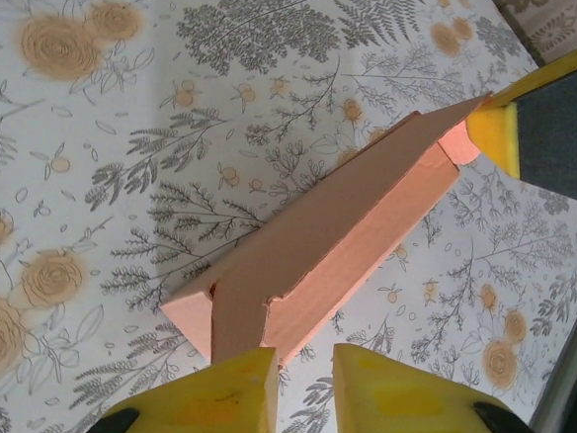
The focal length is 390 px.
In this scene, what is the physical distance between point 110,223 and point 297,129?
0.497ft

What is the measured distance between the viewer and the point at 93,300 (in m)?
0.211

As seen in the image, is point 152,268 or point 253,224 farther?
point 253,224

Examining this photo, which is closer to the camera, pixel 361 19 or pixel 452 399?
pixel 452 399

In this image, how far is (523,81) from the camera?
0.566ft

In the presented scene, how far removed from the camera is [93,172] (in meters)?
0.229

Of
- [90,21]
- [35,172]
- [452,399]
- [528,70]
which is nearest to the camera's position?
[452,399]

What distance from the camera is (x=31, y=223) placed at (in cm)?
20.9

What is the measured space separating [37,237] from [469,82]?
1.372ft

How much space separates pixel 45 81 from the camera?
0.233 meters

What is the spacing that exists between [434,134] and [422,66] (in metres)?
0.244

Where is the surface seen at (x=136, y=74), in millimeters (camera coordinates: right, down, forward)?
(-100, -94, 258)

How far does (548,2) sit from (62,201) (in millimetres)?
585

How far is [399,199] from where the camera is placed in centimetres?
18.8

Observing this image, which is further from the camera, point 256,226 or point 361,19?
point 361,19

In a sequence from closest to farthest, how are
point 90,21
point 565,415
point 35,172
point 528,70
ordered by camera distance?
point 35,172
point 90,21
point 565,415
point 528,70

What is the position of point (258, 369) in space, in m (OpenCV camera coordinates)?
(-0.006, 0.031, 0.077)

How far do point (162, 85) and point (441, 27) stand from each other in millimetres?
319

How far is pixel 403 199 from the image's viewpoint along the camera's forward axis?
0.618 ft

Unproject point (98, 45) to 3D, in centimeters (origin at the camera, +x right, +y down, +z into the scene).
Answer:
(-12.3, -11.0, 25.3)

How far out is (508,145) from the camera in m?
0.160

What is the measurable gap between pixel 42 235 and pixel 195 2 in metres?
0.201

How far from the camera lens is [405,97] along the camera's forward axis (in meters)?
0.361
